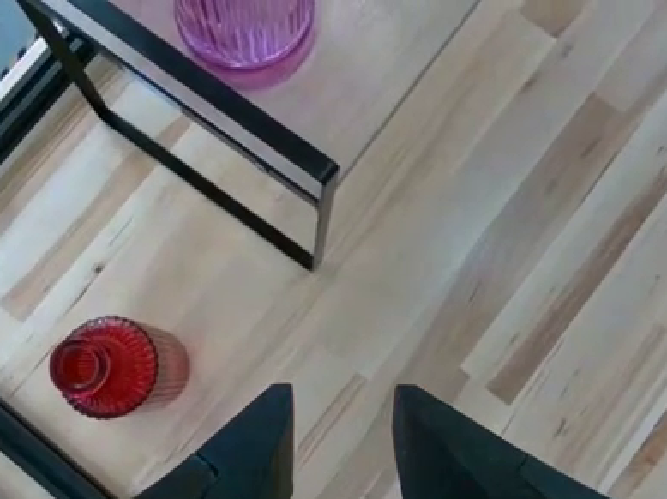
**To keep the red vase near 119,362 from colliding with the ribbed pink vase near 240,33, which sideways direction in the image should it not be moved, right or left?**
right

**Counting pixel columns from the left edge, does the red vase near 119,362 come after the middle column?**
no

